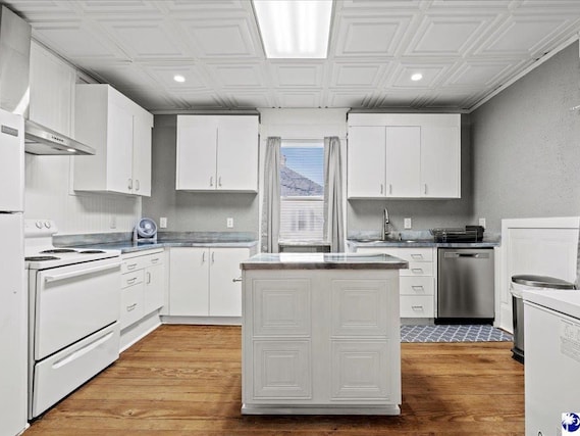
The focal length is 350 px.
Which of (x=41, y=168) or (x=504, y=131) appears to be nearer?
(x=41, y=168)

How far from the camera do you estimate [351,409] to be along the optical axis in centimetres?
202

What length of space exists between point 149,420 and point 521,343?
2.82 meters

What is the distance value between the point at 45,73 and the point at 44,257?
172 centimetres

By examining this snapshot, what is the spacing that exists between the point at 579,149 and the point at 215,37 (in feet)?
9.93

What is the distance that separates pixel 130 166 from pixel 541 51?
4.13 meters

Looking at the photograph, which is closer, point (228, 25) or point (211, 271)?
point (228, 25)

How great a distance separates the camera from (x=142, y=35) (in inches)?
111

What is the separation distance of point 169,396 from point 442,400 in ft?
5.84

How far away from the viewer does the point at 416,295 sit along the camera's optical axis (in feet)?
12.6

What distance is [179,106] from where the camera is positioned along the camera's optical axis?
4.52m

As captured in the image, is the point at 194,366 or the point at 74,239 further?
the point at 74,239

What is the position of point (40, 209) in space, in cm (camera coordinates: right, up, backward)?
(-205, 7, -293)

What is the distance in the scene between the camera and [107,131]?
3397 mm

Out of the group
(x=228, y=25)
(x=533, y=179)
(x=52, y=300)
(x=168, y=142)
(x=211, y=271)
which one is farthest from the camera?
(x=168, y=142)

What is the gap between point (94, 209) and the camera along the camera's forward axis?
3.64 metres

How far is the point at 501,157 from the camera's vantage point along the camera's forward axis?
3760mm

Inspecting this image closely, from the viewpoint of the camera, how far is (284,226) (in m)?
4.66

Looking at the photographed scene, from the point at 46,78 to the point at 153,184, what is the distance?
1815mm

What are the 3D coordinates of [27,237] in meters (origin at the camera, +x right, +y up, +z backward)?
(-1.99, -0.15, -2.71)

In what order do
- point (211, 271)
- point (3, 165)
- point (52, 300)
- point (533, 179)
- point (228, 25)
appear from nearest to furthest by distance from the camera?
point (3, 165)
point (52, 300)
point (228, 25)
point (533, 179)
point (211, 271)

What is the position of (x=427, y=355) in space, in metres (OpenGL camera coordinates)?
(1.19, -1.19, -2.94)

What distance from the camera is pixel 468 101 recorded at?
4.22 meters
